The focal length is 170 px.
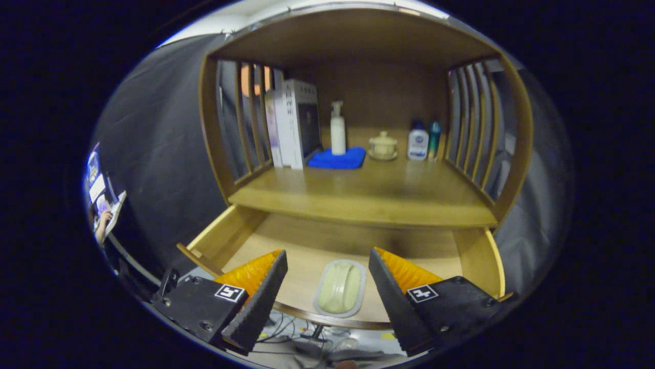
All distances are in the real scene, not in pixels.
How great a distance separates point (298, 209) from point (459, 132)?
452 mm

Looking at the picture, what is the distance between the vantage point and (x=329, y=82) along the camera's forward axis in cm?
42.5

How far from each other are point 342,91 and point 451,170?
42.6 cm

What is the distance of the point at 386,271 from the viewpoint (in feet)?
0.322

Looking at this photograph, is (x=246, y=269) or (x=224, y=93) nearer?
(x=246, y=269)

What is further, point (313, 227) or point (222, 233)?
point (313, 227)

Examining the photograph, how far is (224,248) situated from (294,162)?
0.998 ft

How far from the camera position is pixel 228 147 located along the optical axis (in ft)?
3.074

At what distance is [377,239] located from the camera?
1.089 feet

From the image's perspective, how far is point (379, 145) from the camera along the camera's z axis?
428 mm

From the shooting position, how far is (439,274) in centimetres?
21.4

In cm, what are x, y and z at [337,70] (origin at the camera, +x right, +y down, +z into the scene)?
(1.7, -42.5, 39.3)

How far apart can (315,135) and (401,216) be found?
380mm

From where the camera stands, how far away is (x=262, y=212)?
395mm

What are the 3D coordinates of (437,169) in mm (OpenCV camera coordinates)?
(290, -56, 386)

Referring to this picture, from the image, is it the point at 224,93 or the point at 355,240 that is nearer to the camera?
the point at 355,240

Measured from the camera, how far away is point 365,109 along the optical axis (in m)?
0.451
